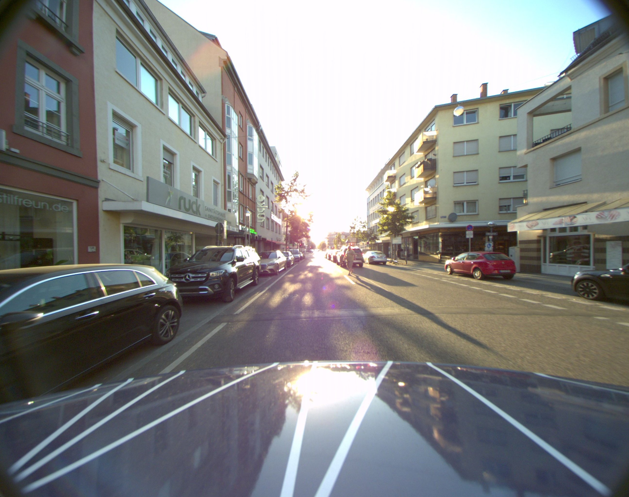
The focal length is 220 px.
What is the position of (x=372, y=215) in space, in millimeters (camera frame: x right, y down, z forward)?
(13054, -8126, 51131)

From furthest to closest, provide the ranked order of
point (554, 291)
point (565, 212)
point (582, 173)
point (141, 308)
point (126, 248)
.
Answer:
point (565, 212)
point (582, 173)
point (554, 291)
point (126, 248)
point (141, 308)

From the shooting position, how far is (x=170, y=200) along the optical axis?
28.3 feet

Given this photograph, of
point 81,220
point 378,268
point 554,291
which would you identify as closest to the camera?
point 81,220

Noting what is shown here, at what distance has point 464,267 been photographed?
12273 millimetres

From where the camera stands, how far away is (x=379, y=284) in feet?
32.5

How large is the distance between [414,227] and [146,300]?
30494 mm

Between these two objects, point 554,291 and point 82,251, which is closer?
point 82,251

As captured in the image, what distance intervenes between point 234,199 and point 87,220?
11359mm

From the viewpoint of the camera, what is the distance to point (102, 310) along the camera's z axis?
2.83m

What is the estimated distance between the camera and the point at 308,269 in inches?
688

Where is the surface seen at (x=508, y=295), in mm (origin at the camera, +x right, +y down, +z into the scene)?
(6986, 1601, 8022)

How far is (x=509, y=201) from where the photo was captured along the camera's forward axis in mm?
21605

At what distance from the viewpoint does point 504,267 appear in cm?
1060

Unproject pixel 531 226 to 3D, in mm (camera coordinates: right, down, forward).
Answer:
(11738, -1356, 12037)

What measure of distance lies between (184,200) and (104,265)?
373 cm

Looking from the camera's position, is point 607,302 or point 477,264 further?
point 477,264

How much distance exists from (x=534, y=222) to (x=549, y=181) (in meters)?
2.74

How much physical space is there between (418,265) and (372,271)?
884 cm

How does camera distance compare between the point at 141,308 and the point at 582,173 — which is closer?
the point at 141,308

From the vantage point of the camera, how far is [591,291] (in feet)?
22.0

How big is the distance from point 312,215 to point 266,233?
26.5 ft

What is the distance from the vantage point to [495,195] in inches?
859
